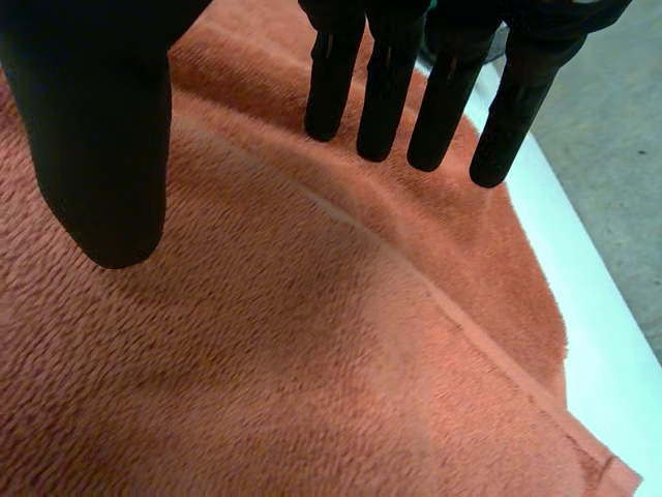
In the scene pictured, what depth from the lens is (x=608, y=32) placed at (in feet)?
1.934

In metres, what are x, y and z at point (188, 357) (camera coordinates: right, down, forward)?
(-0.042, 0.034, 0.123)

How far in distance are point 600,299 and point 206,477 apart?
0.450 m

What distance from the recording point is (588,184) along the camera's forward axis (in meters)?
0.559

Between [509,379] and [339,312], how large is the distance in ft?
0.326

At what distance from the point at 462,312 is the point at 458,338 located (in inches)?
0.66

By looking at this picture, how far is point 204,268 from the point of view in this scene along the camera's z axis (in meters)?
0.140

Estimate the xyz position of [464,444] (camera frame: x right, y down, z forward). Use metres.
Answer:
(0.055, 0.080, 0.162)

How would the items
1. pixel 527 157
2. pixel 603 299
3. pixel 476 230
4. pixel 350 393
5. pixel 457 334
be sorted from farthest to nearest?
pixel 527 157
pixel 603 299
pixel 476 230
pixel 457 334
pixel 350 393

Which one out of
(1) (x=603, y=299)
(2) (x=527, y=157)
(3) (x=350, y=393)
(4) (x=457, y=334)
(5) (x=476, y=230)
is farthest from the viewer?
(2) (x=527, y=157)

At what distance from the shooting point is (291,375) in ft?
0.446

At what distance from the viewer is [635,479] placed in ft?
0.643

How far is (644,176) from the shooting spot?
50.6 centimetres

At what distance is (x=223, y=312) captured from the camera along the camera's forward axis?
13.6 centimetres

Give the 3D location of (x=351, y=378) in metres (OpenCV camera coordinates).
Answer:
(0.008, 0.047, 0.144)

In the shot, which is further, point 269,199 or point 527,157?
point 527,157

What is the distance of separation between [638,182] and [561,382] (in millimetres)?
406

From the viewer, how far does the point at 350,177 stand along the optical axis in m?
0.207

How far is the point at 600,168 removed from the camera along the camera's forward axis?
1.812 feet

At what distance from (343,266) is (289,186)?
0.042 metres

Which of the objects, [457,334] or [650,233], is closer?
[457,334]

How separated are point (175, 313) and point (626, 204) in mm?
584

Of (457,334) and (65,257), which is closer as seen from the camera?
(65,257)
